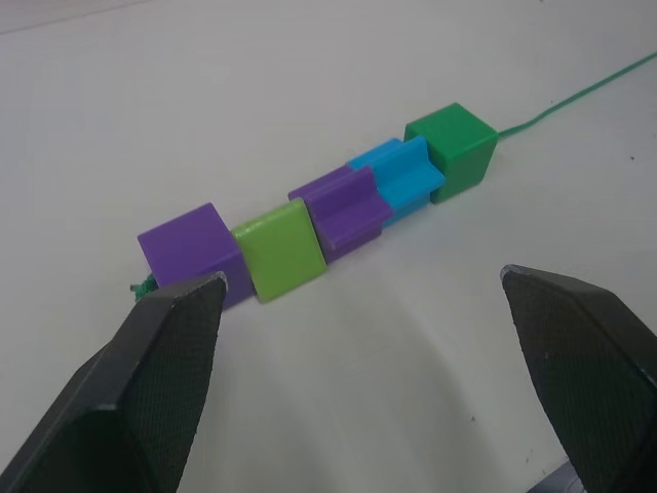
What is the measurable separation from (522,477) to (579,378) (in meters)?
0.10

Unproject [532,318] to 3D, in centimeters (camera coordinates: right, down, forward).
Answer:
(4.5, 1.6, 8.9)

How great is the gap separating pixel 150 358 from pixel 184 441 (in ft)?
0.07

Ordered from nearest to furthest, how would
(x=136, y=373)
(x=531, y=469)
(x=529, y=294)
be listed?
(x=136, y=373)
(x=529, y=294)
(x=531, y=469)

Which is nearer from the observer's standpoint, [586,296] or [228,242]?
[586,296]

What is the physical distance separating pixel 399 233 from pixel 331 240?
4.8 centimetres

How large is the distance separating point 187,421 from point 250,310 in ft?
0.38

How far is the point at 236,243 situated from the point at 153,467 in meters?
0.11

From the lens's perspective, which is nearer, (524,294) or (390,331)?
(524,294)

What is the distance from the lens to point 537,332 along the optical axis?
0.286ft

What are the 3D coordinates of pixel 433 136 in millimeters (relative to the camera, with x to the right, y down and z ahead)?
(55, -57, 212)

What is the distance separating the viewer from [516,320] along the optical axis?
0.10 meters

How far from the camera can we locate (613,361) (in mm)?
64

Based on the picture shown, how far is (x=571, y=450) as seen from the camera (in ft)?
0.25

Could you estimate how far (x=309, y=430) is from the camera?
15.6 cm

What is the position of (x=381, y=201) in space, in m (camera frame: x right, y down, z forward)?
(0.026, -0.021, 0.199)

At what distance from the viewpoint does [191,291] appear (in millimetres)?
81

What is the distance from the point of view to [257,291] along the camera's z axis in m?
0.19

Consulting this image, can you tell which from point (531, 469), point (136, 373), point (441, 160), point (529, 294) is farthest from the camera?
point (441, 160)

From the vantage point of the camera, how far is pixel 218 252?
6.57 inches

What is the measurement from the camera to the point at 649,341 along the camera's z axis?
64 mm

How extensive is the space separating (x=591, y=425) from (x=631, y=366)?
1.6cm
